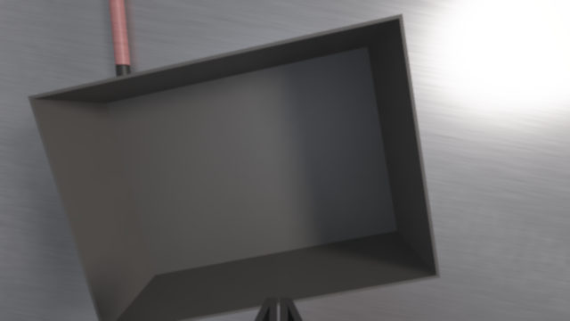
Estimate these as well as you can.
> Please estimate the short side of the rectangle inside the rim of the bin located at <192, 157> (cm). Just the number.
17.0
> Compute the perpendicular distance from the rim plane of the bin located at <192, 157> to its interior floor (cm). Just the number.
8.3
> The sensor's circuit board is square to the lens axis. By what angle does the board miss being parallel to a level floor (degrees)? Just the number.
9
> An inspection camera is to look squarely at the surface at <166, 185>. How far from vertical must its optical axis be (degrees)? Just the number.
0
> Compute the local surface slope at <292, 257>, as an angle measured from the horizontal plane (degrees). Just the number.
90
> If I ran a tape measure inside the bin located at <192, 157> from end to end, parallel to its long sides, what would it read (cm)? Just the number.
23.9
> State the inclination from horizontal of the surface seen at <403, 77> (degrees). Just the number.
89
